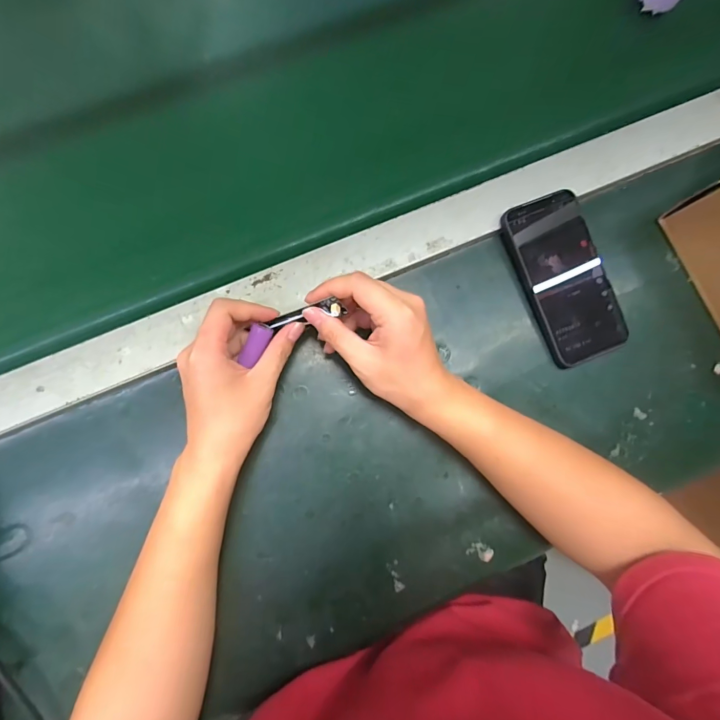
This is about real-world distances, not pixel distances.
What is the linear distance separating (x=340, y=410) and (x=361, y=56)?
15.32 inches

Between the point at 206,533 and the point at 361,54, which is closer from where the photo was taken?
the point at 206,533

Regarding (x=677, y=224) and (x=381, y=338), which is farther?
(x=677, y=224)

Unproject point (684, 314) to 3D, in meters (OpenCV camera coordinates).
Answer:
(0.322, -0.045, 0.394)

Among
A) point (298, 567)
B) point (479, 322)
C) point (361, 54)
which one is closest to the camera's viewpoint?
point (298, 567)

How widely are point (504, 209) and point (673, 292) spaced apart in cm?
18.7

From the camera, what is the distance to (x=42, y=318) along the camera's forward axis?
375 mm

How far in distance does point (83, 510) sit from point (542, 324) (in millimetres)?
458

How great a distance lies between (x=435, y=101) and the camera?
1.466ft

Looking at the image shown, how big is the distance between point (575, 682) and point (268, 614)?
0.796 feet

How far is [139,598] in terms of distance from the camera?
0.298 metres

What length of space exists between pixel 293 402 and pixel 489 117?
1.226 ft

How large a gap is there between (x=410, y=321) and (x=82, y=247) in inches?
12.91

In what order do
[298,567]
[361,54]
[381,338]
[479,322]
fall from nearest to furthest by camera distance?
[381,338], [298,567], [479,322], [361,54]

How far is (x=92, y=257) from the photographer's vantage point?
0.382m

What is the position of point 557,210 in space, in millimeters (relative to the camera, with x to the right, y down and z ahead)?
(191, -144, 383)

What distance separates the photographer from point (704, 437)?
1.284 ft

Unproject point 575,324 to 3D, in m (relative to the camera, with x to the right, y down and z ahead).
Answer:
(0.208, -0.034, 0.383)

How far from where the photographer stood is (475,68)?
0.430 m

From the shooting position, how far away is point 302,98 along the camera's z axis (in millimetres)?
439

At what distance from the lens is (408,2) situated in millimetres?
423

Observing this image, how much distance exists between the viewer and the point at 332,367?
37.8 centimetres

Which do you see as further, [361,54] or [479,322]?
[361,54]
